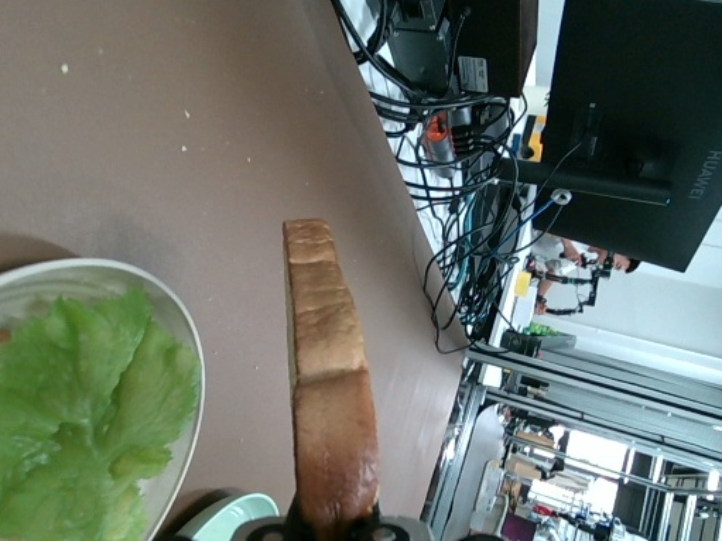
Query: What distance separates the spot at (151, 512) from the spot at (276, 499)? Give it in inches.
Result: About 8.7in, straight-line.
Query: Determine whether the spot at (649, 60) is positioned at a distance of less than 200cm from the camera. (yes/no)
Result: yes
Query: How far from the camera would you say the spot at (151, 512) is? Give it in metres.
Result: Somewhere near 0.346m.
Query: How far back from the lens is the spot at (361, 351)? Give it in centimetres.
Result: It's 14.1cm away.
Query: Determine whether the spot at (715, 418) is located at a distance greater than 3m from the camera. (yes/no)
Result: no
